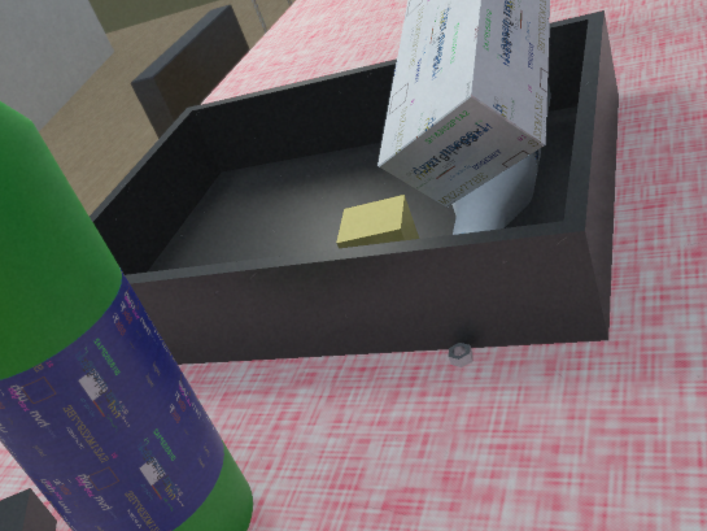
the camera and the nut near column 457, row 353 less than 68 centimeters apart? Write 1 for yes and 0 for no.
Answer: 1
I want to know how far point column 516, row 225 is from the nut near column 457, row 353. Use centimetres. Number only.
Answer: 12.9
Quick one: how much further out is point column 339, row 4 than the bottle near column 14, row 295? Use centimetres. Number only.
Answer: 89.3
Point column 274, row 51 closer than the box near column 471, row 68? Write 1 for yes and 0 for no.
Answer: 0
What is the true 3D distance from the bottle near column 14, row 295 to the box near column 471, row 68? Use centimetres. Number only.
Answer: 28.3
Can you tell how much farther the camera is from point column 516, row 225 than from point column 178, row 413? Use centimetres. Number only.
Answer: 18.7
